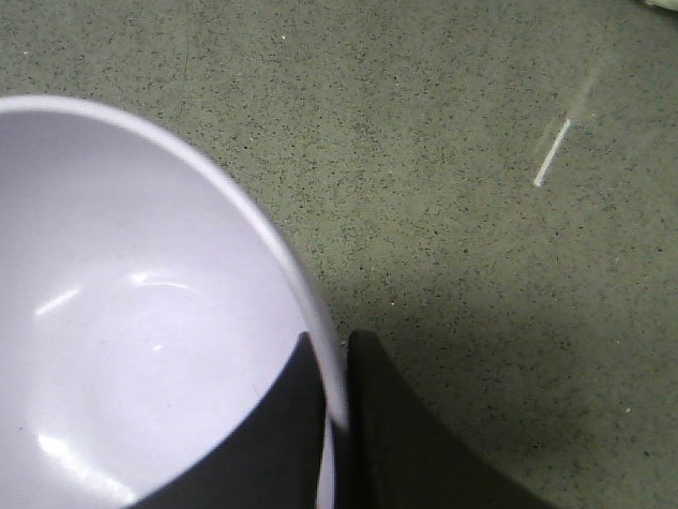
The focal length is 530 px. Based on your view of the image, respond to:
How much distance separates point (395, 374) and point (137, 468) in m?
0.104

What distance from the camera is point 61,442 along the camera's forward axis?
165 millimetres

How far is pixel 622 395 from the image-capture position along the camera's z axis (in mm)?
375

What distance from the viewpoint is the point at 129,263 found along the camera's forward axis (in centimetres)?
16.7

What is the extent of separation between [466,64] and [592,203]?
0.561ft

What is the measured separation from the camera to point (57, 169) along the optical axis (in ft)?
0.480

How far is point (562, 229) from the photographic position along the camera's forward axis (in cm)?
42.4

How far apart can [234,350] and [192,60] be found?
0.417 m

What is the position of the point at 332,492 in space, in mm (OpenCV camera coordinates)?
(-1, 45, 102)

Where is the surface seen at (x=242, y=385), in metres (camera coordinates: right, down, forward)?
(-0.028, 0.038, 0.157)

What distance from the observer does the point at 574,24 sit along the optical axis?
0.509 meters

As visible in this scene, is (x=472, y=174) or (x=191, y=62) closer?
(x=472, y=174)

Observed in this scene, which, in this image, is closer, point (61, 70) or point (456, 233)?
point (456, 233)

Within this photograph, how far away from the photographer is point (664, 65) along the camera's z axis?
48.5 centimetres

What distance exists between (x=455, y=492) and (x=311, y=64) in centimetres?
47.9

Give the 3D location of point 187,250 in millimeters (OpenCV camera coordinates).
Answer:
(-45, -1, 159)

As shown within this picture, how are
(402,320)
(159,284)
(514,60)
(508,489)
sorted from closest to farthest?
(508,489), (159,284), (402,320), (514,60)

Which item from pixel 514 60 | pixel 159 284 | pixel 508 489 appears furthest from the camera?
pixel 514 60

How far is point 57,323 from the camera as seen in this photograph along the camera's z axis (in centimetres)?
16.9

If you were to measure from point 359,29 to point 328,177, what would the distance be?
169 millimetres

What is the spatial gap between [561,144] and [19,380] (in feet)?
1.412

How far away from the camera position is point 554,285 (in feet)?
1.334
